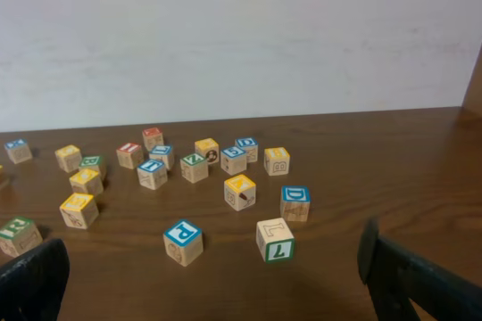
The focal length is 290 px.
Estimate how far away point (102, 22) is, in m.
0.521
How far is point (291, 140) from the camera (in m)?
0.529
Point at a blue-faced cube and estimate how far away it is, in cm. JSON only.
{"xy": [152, 169], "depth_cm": 40.4}
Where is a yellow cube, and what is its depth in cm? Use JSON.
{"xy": [238, 185], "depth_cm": 36.4}
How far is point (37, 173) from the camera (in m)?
0.469
